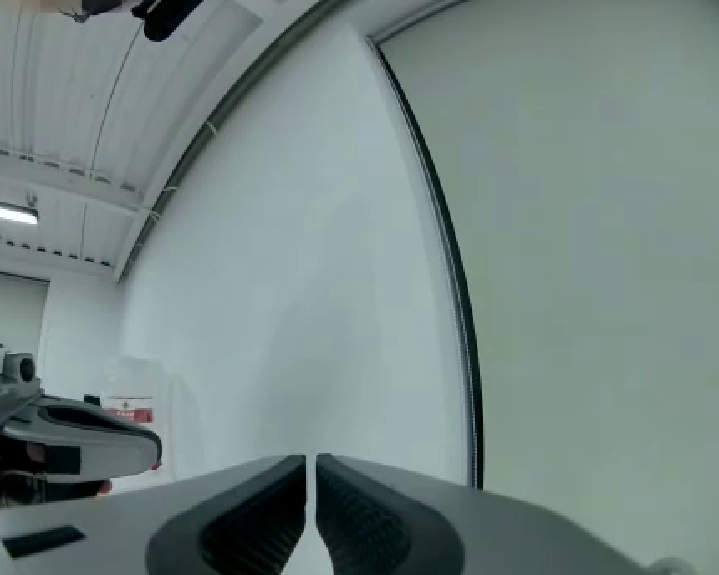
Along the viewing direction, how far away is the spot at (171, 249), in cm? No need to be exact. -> About 134 cm.
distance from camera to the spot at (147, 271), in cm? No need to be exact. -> 175 cm, roughly.
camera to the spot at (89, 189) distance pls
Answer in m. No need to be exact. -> The camera is 1.44 m from the spot at (89, 189).
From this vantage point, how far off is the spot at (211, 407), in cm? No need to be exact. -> Approximately 64 cm.
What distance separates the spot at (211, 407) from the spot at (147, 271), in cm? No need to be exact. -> Around 183 cm, point to point.
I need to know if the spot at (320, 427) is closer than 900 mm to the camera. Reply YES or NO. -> YES.
